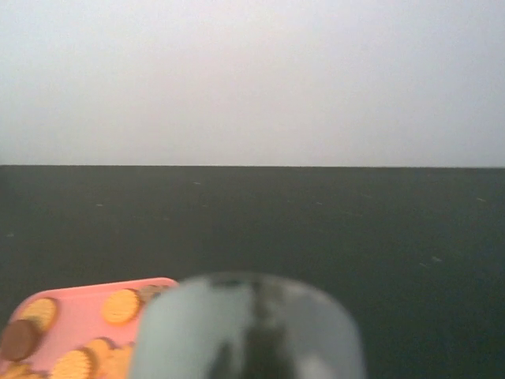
A gripper closing on the orange cookie at x=121, y=305 needs an opening of about 2 in.
distance from the orange cookie at x=121, y=305 to the pink tray at x=79, y=325 is roughly 2 in
